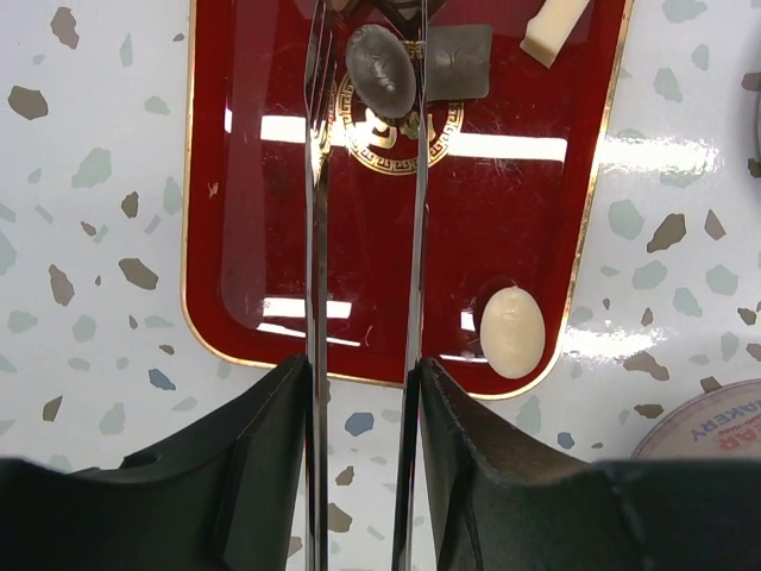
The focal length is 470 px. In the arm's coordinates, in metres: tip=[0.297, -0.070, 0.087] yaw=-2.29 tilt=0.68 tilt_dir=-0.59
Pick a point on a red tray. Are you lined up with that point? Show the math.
Red tray: pixel (511, 181)
Spot straight below the gripper: (383, 316)
Error right in the picture ≈ 0.056 m
Error up in the picture ≈ 0.062 m
Picture right, in the arm's axes = (cos(yaw), sin(yaw)) = (cos(-2.29), sin(-2.29)) = (-0.659, -0.752)
Picture up, in the arm's axes = (-sin(yaw), cos(yaw)) = (0.752, -0.659)
Move = error right * picture right + error up * picture up = 0.056 * (-0.659, -0.752) + 0.062 * (0.752, -0.659) = (0.010, -0.083) m
New position = tip + move = (0.297, -0.070) + (0.010, -0.083) = (0.307, -0.153) m
Distance to move = sqrt(0.010^2 + (-0.083)^2) = 0.084 m
Lined up (within 0.02 m)? 0.084 >= 0.02, so no
